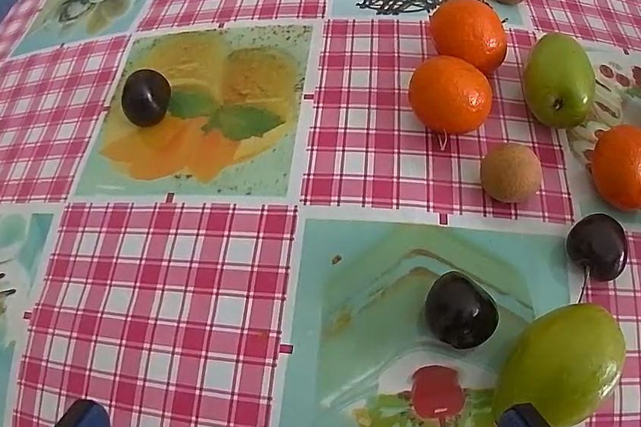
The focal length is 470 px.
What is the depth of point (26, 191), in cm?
22.9
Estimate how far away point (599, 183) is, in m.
0.171
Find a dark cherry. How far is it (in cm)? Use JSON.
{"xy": [462, 316], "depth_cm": 15.3}
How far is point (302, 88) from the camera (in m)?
0.224
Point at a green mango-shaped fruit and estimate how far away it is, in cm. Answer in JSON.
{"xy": [562, 368], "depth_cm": 13.0}
